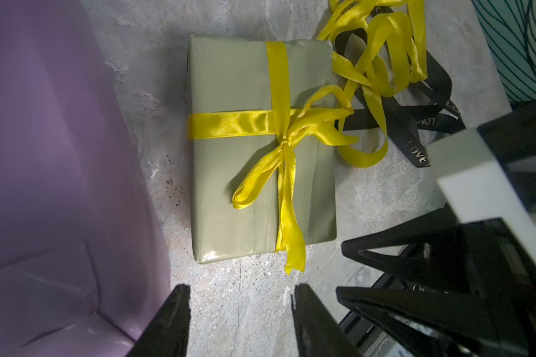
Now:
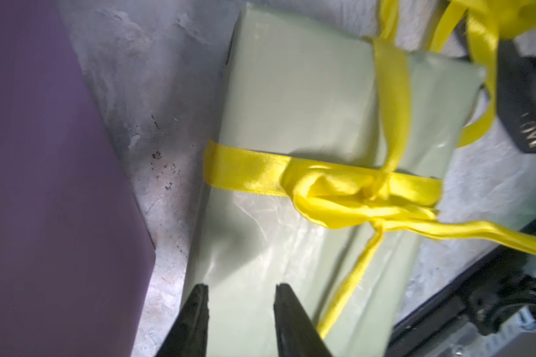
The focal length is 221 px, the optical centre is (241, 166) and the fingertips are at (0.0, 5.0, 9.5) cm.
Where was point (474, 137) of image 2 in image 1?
[380, 157]
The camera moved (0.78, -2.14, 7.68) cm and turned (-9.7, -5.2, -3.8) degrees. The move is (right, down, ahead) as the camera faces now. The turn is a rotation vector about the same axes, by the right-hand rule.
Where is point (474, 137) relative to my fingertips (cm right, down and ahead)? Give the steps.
In image 1: (380, 157)
Lens distortion: small
Without the rotation = (380, 157) rotated by (9.7, 5.2, 3.8) degrees = (414, 128)
Shift in x = 414 - 474 = -60 px
Pixels from centre = 414 - 241 = 173 px
Depth = (focal length * move right - pixels from centre * move ahead) / shift = (221 * 0.78 - 173 * 7.68) / (-60) = (172.38 - 1328.64) / (-60) = -1156.26 / (-60) = 19.3 cm
Right of the camera = (x - centre x) * depth / focal length = (474 - 241) * 19.3 / 221 = 20.3 cm
Down from the camera = (y - centre y) * depth / focal length = (137 - 166) * 19.3 / 221 = -2.5 cm
Offset = (right, down, depth) - fingertips = (20.3, -2.5, 19.3) - (0.0, 5.0, 9.5) = (20.3, -7.5, 9.8) cm
Between the fingers? no
